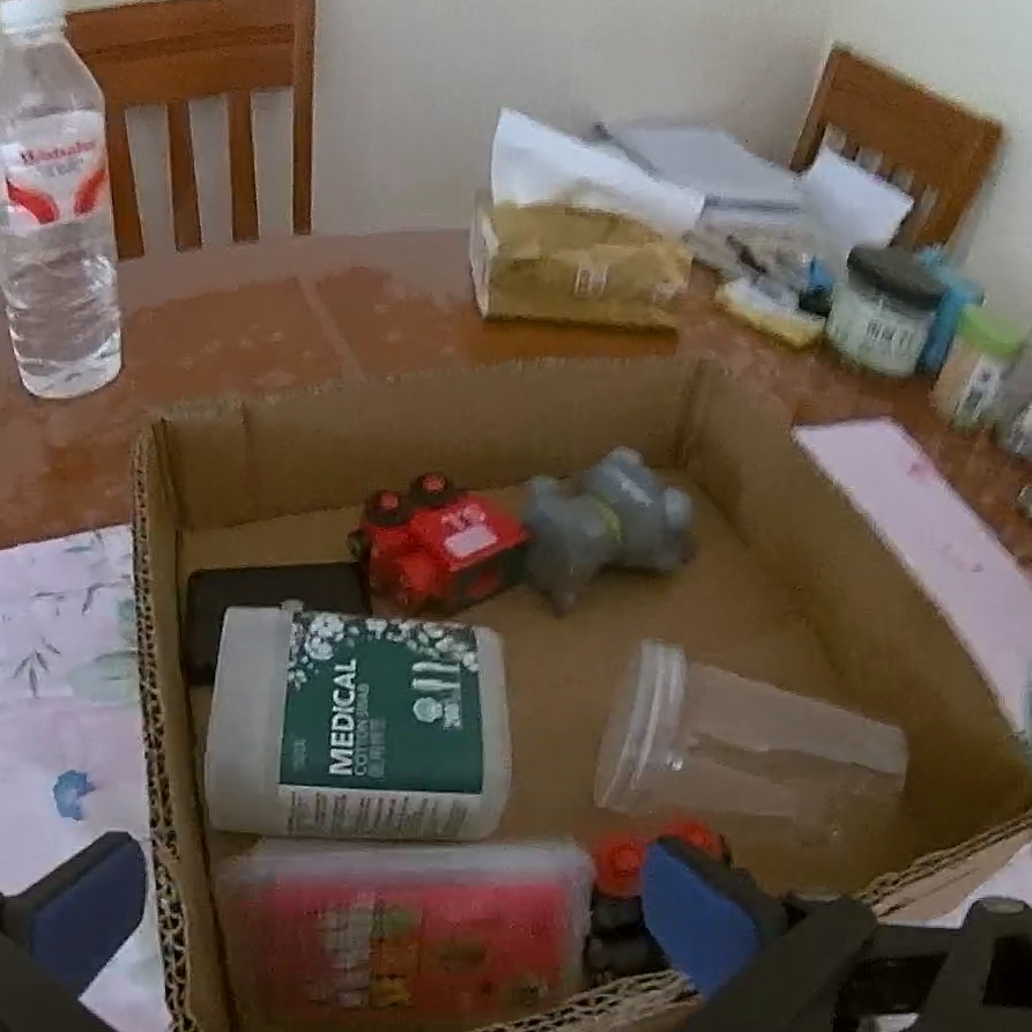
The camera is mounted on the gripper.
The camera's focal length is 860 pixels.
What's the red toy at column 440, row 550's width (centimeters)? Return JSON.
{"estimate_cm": 5.7}
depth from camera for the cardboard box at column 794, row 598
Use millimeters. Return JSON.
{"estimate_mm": 325}
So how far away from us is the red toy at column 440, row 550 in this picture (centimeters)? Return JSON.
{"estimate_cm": 30.5}
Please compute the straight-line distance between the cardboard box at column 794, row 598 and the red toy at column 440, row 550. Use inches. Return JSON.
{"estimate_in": 5.9}
